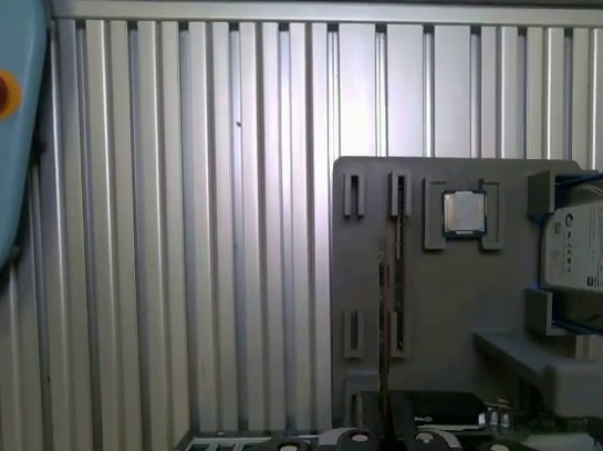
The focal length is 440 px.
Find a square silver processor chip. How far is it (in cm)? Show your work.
Location: (465, 207)
Endpoints: (464, 191), (464, 234)
Span in the image = 234 − 191 = 43 px
True span ≈ 3.4 cm
Distance from the camera = focal length × true span ÷ span in the image = 440 × 3.4 ÷ 43 = 34.8 cm
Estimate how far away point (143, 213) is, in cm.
35.0
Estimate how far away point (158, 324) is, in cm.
35.5
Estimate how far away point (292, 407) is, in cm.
36.6
